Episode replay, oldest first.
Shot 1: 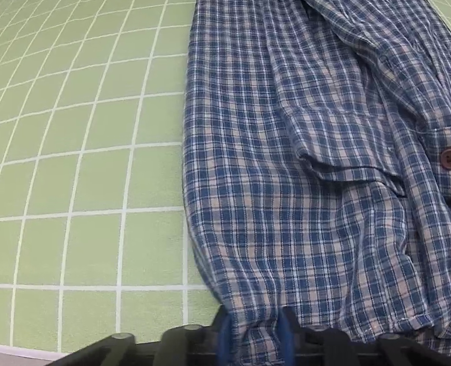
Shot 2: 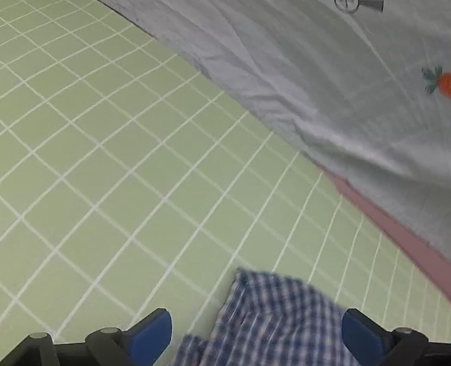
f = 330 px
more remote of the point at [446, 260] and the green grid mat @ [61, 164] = the point at [446, 260]
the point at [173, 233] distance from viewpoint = 25.1 cm
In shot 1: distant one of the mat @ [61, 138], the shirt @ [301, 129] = the mat
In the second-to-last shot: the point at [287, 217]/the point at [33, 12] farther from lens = the point at [33, 12]
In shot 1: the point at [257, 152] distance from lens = 20.2 cm
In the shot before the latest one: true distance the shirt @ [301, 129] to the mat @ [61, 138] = 17.3 cm
